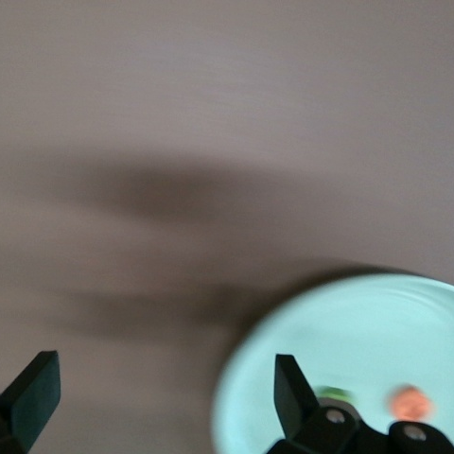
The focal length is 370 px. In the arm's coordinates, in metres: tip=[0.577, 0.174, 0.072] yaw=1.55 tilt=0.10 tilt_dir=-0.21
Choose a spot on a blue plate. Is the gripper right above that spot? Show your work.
Blue plate: at (367, 336)
Spot straight below the gripper: (178, 294)
Gap right in the picture ≈ 0.123 m
Gap up in the picture ≈ -0.028 m
Picture right, in the arm's axes = (cos(yaw), sin(yaw)) = (cos(1.55), sin(1.55)) = (0.021, 1.000)
Picture up, in the arm's axes = (-sin(yaw), cos(yaw)) = (-1.000, 0.021)
Move = gap right · picture right + gap up · picture up = 0.123 · (0.021, 1.000) + (-0.028) · (-1.000, 0.021) = (0.031, 0.122) m
Goal = tip + move = (0.577, 0.174) + (0.031, 0.122) = (0.608, 0.296) m
Length of the move = √(0.031² + 0.122²) = 0.126 m
Lined up (within 0.02 m)? 0.126 ≥ 0.02, so no
